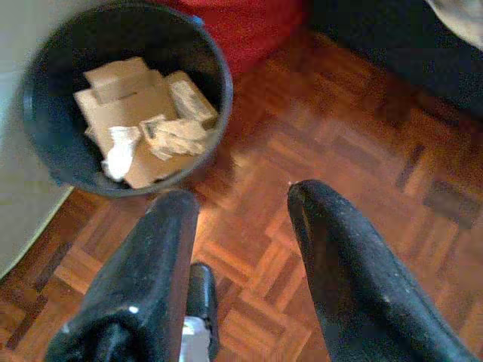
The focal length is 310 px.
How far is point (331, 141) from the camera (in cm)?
68.5
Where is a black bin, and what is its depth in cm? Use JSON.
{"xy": [113, 32], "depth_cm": 46.7}
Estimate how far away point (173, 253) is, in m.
0.065
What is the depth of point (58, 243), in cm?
64.8
